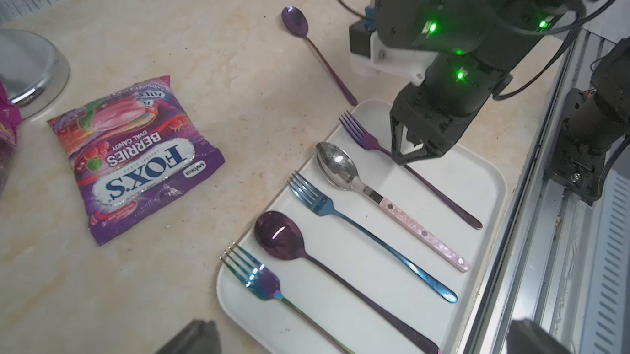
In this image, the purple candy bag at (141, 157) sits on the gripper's left.
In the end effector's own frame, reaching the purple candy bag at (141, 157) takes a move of 20.6 cm to the left, 5.8 cm down and 20.5 cm forward.
